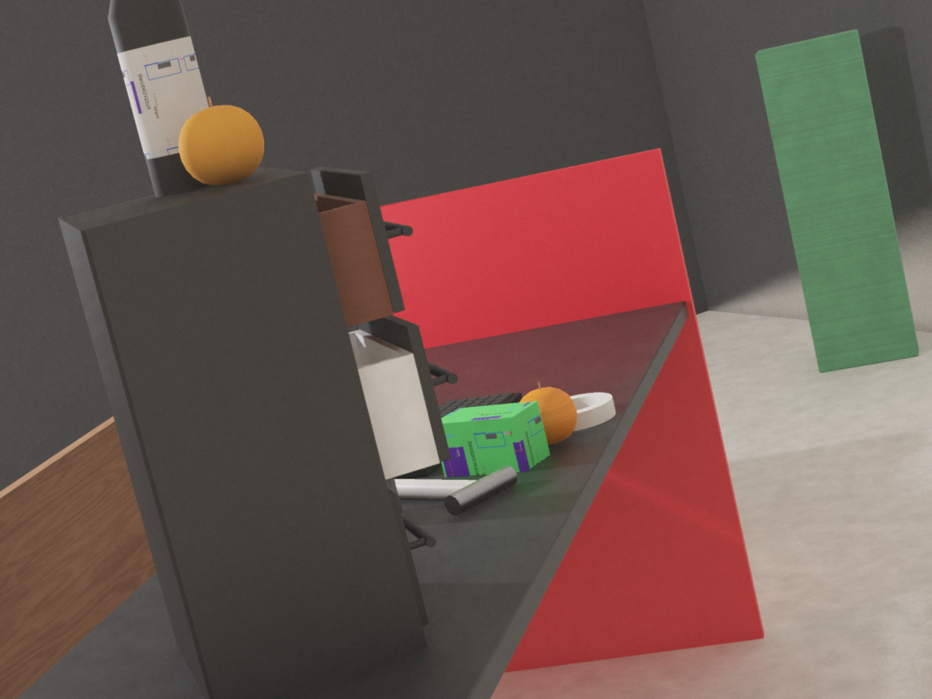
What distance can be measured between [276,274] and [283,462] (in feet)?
0.595

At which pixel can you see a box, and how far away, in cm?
(494, 439), 241.7 cm

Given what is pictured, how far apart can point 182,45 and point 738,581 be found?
1866 mm

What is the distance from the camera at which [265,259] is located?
175.1cm

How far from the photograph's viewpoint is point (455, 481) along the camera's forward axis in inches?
92.25

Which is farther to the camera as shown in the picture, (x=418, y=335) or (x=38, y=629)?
(x=38, y=629)

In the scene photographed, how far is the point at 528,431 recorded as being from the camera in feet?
7.944

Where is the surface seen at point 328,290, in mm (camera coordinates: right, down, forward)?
(-132, -56, 1773)

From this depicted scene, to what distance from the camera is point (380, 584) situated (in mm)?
1822

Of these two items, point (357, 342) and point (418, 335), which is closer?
point (418, 335)

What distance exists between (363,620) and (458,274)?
160.9 cm

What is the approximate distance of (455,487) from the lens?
2336 millimetres

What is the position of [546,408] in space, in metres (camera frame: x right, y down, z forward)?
(0.107, 0.079, 2.475)

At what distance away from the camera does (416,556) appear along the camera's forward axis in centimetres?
215.6

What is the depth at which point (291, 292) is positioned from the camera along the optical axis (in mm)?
1762

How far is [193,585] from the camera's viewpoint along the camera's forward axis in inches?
69.60

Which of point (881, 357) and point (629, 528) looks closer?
point (629, 528)

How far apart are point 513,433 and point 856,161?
2924 millimetres
